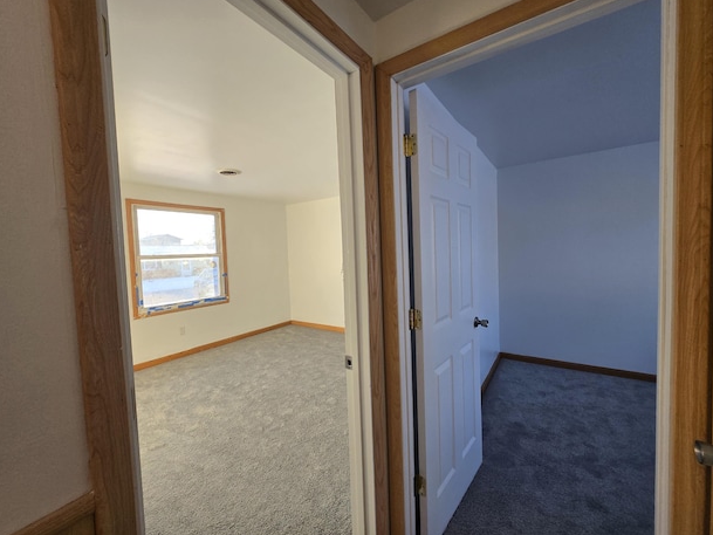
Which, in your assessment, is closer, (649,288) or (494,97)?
(494,97)

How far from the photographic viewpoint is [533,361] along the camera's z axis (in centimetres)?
340

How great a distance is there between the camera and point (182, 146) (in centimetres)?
242

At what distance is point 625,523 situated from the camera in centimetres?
143

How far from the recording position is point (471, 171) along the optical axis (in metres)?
1.76

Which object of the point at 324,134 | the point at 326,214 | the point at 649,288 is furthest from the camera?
the point at 326,214

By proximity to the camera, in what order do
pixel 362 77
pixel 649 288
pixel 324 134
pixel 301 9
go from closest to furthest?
pixel 301 9, pixel 362 77, pixel 324 134, pixel 649 288

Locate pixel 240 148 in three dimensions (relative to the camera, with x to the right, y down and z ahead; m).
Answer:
(-0.98, -1.01, 2.50)

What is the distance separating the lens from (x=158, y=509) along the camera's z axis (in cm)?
163

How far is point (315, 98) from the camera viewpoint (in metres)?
1.78

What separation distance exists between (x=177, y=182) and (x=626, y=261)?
499cm

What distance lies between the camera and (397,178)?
1183 millimetres

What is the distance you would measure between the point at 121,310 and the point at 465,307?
1533mm

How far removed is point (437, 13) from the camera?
105 centimetres

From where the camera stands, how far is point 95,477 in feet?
1.68

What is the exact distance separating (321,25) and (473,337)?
1.66 metres

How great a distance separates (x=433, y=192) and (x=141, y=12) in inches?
52.1

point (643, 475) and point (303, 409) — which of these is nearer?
point (643, 475)

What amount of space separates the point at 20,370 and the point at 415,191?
3.90ft

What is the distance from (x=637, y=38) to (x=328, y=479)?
2717mm

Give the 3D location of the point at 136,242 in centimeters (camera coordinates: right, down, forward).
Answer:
(-267, -30, 360)

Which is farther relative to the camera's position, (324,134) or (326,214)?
(326,214)

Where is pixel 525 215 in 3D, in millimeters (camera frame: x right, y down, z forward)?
(1947, -595, 3388)
